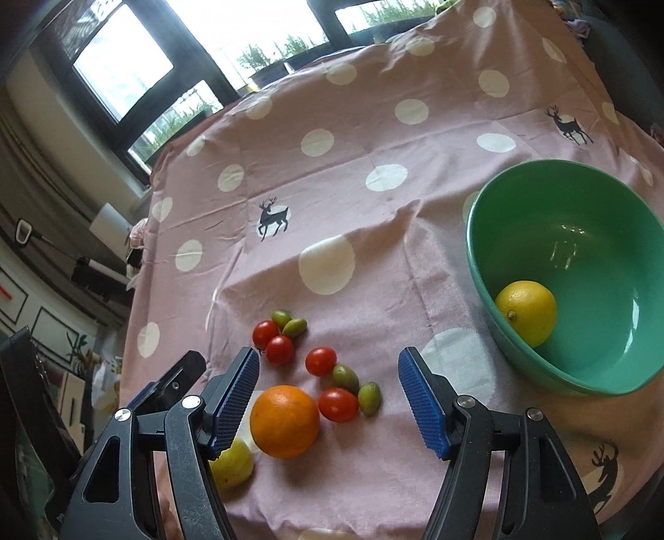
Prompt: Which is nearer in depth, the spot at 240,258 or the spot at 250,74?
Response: It's the spot at 240,258.

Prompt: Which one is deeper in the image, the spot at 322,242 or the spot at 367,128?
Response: The spot at 367,128 is more distant.

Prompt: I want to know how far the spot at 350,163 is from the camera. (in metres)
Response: The camera is 0.416 metres from the spot at 350,163.

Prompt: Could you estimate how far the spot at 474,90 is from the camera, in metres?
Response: About 0.338 metres from the camera.

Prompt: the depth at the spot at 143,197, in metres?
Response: Looks like 1.014 metres.

